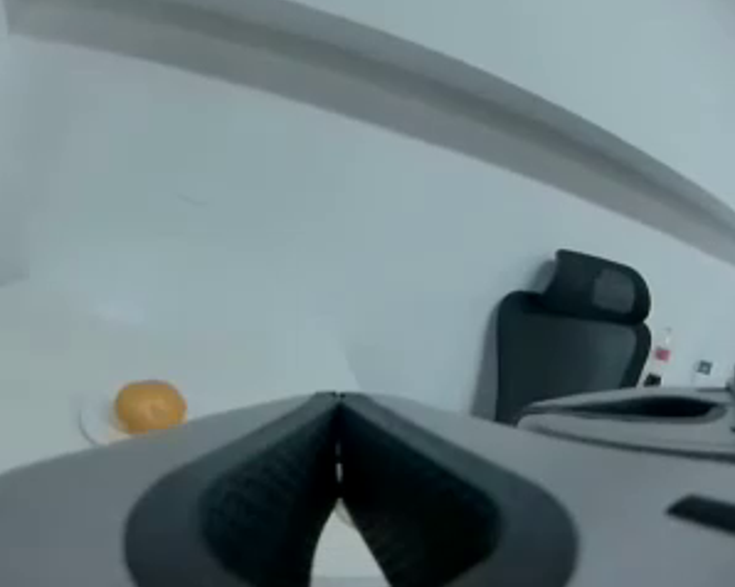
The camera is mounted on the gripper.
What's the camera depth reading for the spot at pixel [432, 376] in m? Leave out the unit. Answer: 1.013
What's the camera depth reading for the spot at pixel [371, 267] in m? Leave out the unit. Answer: 0.895
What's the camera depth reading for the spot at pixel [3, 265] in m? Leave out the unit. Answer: 0.660
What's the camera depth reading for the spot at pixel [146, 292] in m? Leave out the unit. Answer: 0.769
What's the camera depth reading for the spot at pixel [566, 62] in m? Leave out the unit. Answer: 0.745
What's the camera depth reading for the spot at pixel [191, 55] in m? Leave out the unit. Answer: 0.664
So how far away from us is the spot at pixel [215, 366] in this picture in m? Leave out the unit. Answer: 0.681
